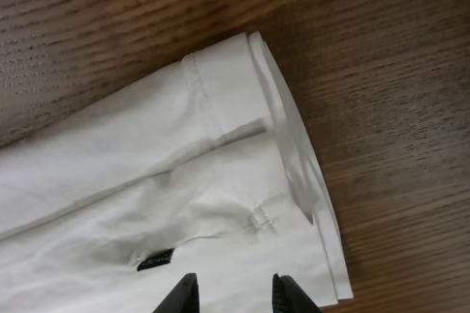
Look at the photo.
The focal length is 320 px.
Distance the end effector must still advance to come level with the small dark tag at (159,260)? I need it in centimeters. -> 7.3 cm
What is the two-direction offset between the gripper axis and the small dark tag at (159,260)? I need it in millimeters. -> left by 49 mm, down by 50 mm
